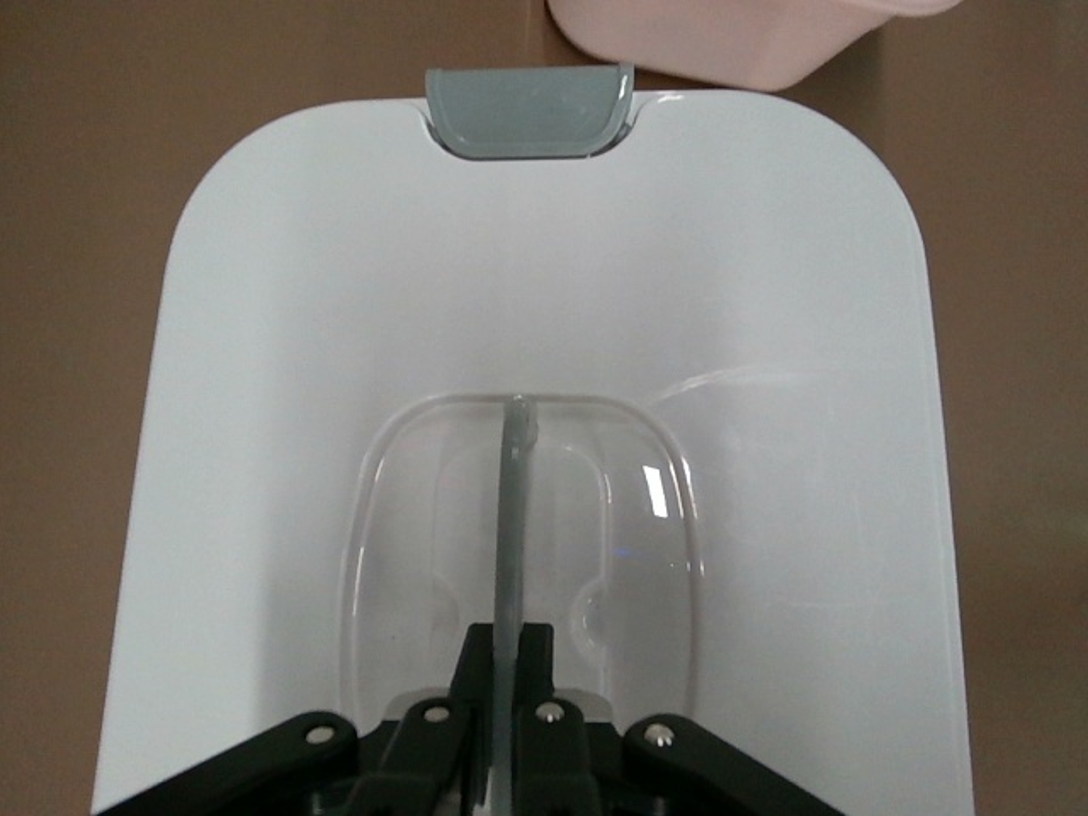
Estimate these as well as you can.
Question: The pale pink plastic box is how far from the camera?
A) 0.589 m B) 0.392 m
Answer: B)

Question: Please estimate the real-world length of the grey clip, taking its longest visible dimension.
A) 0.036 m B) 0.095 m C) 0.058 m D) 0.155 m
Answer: C)

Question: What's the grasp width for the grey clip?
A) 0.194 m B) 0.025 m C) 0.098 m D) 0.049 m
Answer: B)

